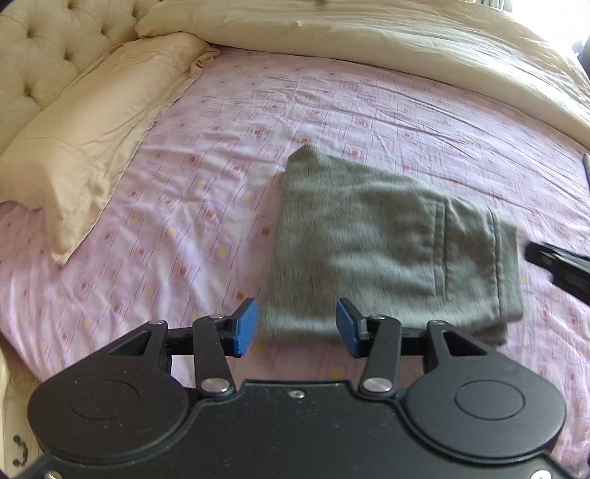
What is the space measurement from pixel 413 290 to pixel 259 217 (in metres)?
0.205

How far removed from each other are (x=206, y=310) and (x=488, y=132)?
0.599m

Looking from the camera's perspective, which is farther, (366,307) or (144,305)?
(144,305)

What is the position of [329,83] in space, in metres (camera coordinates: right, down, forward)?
(0.067, -0.336, 0.515)

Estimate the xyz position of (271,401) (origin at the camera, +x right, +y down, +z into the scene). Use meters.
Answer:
(-0.006, 0.037, 0.056)

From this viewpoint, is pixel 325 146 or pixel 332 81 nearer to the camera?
pixel 325 146

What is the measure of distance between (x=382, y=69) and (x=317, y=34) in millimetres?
184

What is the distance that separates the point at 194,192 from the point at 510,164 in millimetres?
563

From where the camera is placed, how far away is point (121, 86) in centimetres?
43.6

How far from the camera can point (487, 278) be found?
0.821 feet

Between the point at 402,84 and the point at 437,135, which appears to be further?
the point at 402,84

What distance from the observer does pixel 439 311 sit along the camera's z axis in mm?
239

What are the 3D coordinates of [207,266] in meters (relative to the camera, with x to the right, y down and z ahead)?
(-0.110, 0.031, 0.321)

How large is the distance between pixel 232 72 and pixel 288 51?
15.6 centimetres

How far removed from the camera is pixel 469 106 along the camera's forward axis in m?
0.483

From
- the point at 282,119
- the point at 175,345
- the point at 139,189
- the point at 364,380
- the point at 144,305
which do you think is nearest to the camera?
the point at 364,380

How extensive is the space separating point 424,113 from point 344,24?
350 mm

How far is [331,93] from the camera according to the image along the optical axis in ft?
1.619

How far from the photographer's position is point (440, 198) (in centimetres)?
28.2

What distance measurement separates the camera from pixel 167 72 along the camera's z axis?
51.4cm

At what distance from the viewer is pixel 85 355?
0.862 feet

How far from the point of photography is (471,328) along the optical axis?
227mm

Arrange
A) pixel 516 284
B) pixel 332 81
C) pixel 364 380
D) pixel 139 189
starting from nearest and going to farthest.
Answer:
1. pixel 364 380
2. pixel 516 284
3. pixel 139 189
4. pixel 332 81
